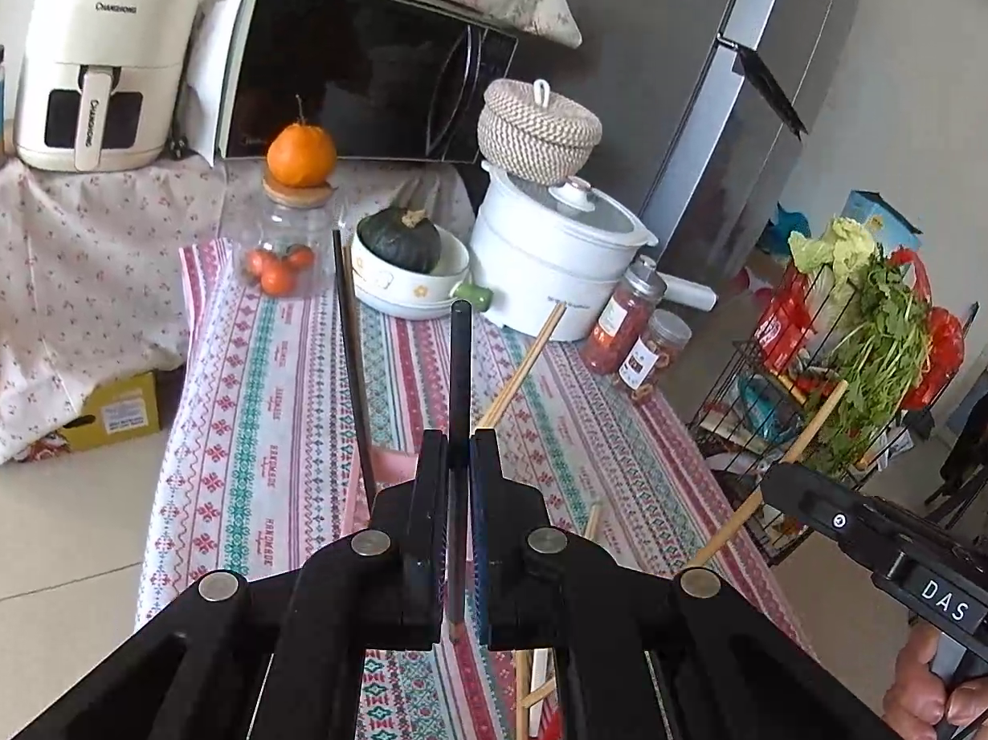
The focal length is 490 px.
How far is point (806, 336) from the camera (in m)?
0.573
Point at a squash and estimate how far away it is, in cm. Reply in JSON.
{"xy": [396, 235], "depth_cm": 57.5}
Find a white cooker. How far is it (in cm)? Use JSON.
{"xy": [544, 245], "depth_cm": 58.6}
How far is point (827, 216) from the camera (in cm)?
235.6
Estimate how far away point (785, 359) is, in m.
0.594
